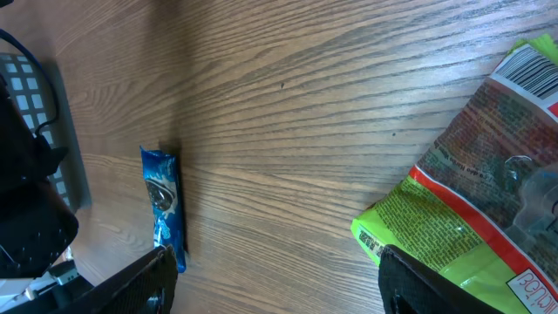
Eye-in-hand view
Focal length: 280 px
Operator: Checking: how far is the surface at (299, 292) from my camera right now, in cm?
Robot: 30.7 cm
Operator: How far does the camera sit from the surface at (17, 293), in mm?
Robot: 233 mm
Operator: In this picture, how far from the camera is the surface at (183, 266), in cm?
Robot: 42.9 cm
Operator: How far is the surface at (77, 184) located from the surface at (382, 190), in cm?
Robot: 66.7 cm
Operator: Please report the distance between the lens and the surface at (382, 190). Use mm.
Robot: 221 mm
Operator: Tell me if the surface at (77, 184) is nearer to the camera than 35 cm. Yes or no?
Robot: no
